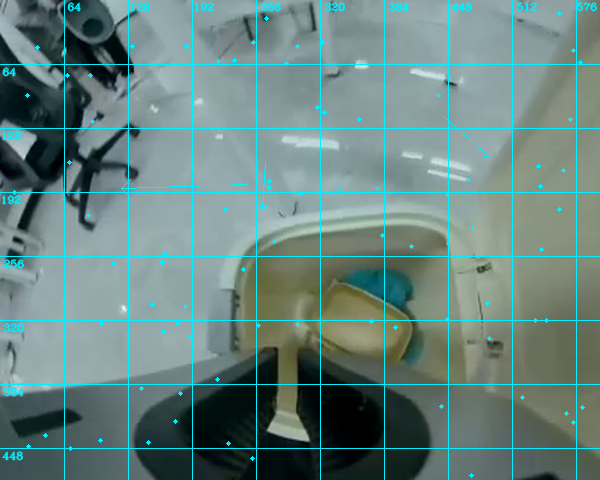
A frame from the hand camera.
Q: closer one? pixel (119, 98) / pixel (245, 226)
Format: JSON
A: {"result": "pixel (245, 226)"}
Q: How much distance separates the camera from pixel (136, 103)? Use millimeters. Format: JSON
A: {"result_mm": 1371}
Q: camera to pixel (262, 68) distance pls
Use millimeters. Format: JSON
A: {"result_mm": 1047}
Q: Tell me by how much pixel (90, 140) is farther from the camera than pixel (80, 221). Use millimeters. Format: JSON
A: {"result_mm": 494}
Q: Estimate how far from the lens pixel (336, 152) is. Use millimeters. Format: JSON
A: {"result_mm": 749}
